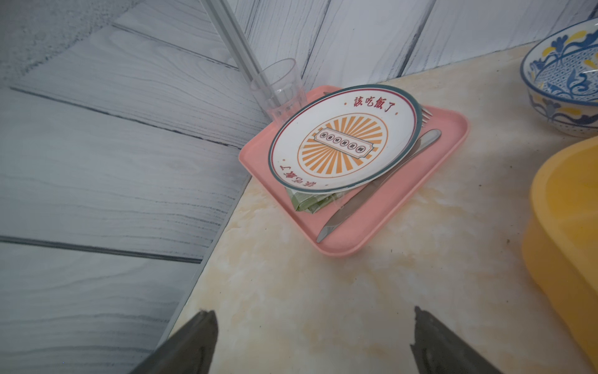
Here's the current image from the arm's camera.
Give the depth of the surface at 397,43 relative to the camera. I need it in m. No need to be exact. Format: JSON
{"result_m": 0.34}

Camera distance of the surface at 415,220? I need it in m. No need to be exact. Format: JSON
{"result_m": 0.20}

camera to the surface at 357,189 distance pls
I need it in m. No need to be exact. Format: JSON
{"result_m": 0.24}

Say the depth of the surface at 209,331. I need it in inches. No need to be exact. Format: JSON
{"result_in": 3}

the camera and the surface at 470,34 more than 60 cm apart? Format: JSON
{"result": false}

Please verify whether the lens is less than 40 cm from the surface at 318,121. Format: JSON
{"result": true}

